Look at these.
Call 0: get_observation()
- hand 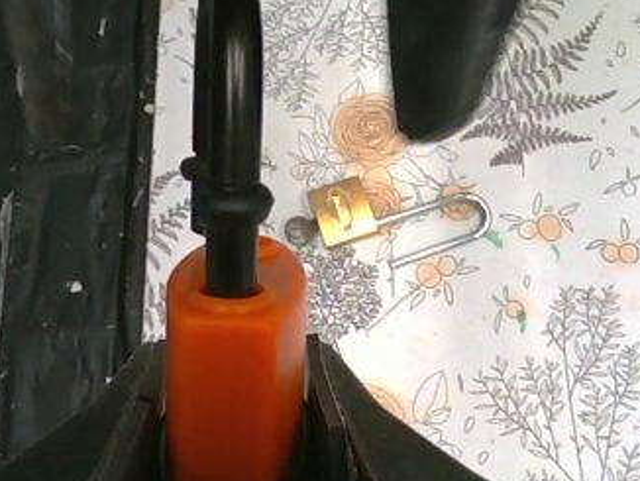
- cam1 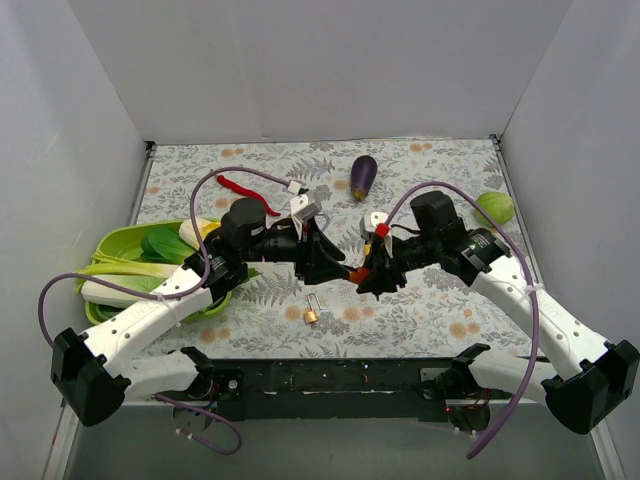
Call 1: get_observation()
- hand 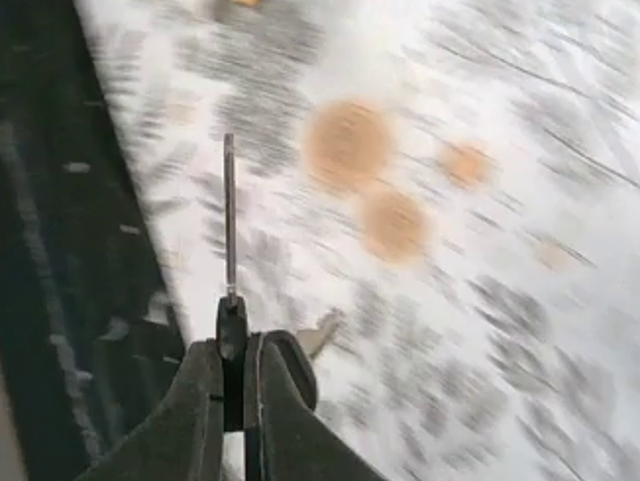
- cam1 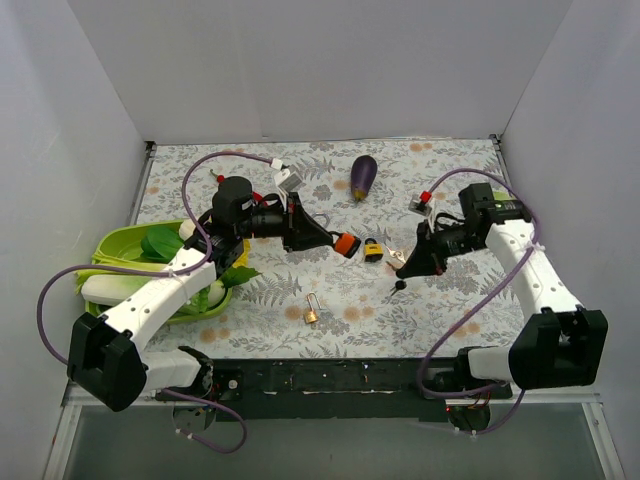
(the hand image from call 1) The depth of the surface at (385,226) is 32.7 centimeters.
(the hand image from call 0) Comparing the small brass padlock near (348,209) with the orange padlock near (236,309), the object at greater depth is the small brass padlock.
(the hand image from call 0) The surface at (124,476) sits 8.3 centimeters from the camera.
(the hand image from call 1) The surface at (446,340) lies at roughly 31.1 centimeters from the camera.
